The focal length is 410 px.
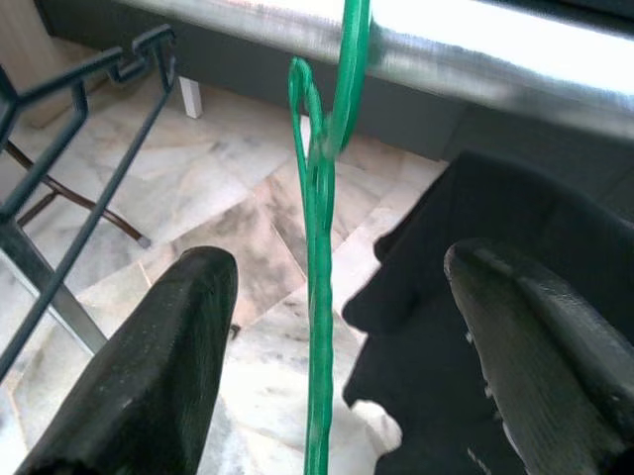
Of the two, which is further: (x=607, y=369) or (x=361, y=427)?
(x=361, y=427)

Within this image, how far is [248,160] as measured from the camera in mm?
1202

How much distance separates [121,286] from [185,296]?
0.95 metres

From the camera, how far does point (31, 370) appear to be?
0.79m

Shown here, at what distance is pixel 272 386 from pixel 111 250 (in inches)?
20.10

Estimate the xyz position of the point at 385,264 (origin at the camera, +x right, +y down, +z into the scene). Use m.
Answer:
(0.069, 0.029, 0.425)

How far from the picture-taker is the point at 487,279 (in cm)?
8.3

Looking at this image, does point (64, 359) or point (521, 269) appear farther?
point (64, 359)

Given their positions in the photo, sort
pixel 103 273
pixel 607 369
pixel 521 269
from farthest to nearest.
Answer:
pixel 103 273 > pixel 521 269 > pixel 607 369

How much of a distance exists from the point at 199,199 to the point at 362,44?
107.4 cm

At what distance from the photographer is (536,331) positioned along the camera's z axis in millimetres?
68

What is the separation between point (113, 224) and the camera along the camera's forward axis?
101.1 cm

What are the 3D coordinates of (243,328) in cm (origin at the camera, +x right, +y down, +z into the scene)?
(-17.3, 20.4, 89.6)

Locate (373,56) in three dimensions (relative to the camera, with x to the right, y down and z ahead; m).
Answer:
(0.011, -0.035, 0.078)

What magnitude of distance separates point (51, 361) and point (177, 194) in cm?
49.4

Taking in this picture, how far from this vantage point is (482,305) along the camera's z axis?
86 millimetres

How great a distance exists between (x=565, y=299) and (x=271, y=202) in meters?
1.07

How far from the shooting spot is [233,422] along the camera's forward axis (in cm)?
78.2

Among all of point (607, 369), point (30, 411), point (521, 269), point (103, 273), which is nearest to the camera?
point (607, 369)

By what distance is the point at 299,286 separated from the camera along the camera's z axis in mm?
975

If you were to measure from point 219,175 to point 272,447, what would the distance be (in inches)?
28.68

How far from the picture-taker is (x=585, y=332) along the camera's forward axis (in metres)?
0.06
